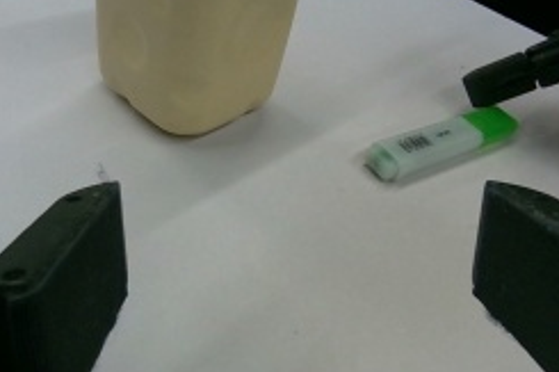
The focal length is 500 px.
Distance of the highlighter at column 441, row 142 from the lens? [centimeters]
Close to 29.5 centimeters.

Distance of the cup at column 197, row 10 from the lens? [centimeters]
Close to 21.2 centimeters.

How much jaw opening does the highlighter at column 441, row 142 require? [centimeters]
2.5 centimeters wide.

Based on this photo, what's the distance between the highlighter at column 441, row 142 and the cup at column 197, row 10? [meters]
~0.166 meters

